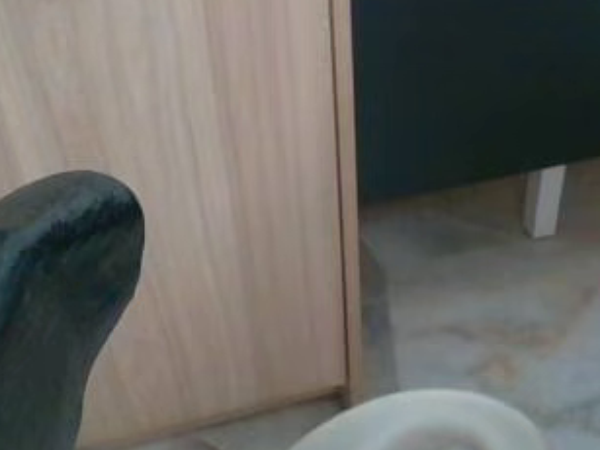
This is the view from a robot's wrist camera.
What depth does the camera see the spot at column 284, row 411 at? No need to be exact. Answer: The spot at column 284, row 411 has a depth from the camera of 41 inches.
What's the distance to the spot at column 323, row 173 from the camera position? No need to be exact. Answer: The range from the camera to the spot at column 323, row 173 is 31 inches.
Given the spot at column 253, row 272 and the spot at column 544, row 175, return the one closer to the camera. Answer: Between the spot at column 253, row 272 and the spot at column 544, row 175, the one that comes first in depth is the spot at column 253, row 272.
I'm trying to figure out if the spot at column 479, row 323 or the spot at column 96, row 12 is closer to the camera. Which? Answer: Between the spot at column 479, row 323 and the spot at column 96, row 12, the one that comes first in depth is the spot at column 96, row 12.
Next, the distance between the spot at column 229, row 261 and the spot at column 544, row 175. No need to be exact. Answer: The Euclidean distance from the spot at column 229, row 261 to the spot at column 544, row 175 measures 24 inches.
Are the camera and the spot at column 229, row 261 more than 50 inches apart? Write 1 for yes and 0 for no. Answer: 0
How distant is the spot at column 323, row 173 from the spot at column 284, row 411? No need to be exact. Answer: The distance from the spot at column 284, row 411 to the spot at column 323, row 173 is 15 inches.
